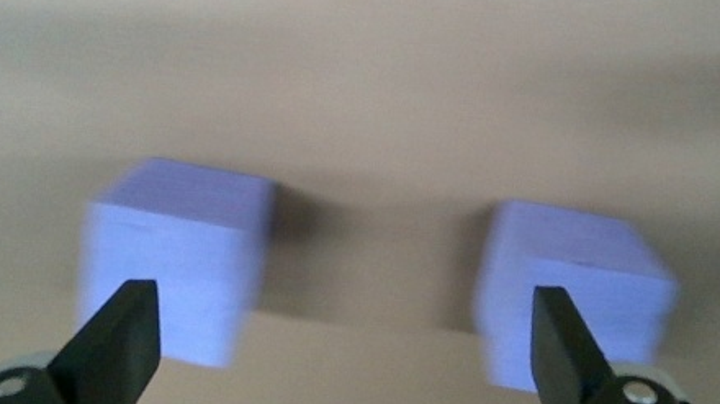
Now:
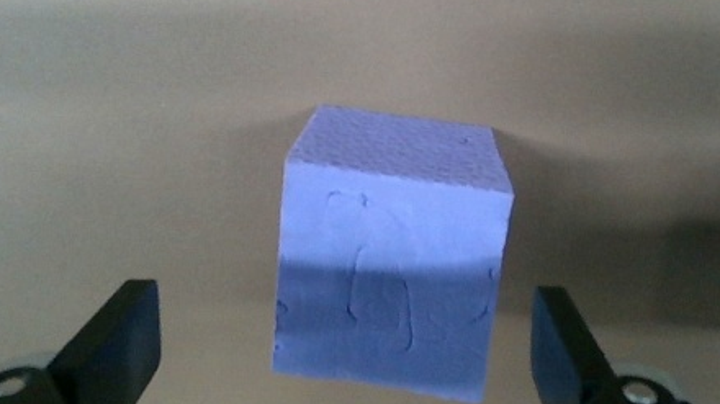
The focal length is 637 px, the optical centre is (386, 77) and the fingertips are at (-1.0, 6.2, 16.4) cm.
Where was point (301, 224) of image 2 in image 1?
[110, 243]
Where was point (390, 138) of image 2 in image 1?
[180, 185]
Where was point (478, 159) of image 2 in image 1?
[232, 204]
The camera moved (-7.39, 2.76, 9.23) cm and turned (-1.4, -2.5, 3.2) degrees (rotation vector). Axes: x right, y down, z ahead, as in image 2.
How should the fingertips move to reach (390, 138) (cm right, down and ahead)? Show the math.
In image 1: (180, 185)
Lens distortion: small
Corrected for the turn = (180, 185) rotated by (1.4, 2.5, -3.2) degrees = (217, 178)
Disparity in x = 217 - 390 = -173 px
Pixels from centre = 217 - 386 = -169 px
Depth = (focal length * move right - pixels from centre * move ahead) / disparity = (637 * (-7.39) - (-169) * 9.23) / (-173) = (-4707.43 - (-1559.87)) / (-173) = -3147.56 / (-173) = 18.2 cm
Right of the camera = (x - centre x) * depth / focal length = (390 - 386) * 18.2 / 637 = 0.1 cm
Down from the camera = (y - centre y) * depth / focal length = (138 - 77) * 18.2 / 637 = 1.7 cm
From the fingertips = (right, down, depth) - fingertips = (0.1, 1.7, 18.2) - (-1.0, 6.2, 16.4) = (1.1, -4.5, 1.8) cm
If I closed now, would that point be between the fingertips? no
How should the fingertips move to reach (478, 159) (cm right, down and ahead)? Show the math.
In image 1: (232, 204)
Lens distortion: small
Corrected for the turn = (232, 204) rotated by (1.4, 2.5, -3.2) degrees = (269, 194)
Disparity in x = 269 - 478 = -209 px
Pixels from centre = 269 - 386 = -117 px
Depth = (focal length * move right - pixels from centre * move ahead) / disparity = (637 * (-7.39) - (-117) * 9.23) / (-209) = (-4707.43 - (-1079.91)) / (-209) = -3627.52 / (-209) = 17.4 cm
Right of the camera = (x - centre x) * depth / focal length = (478 - 386) * 17.4 / 637 = 2.5 cm
Down from the camera = (y - centre y) * depth / focal length = (159 - 77) * 17.4 / 637 = 2.2 cm
From the fingertips = (right, down, depth) - fingertips = (2.5, 2.2, 17.4) - (-1.0, 6.2, 16.4) = (3.5, -4.0, 1.0) cm
If I closed now, would that point be between the fingertips? no
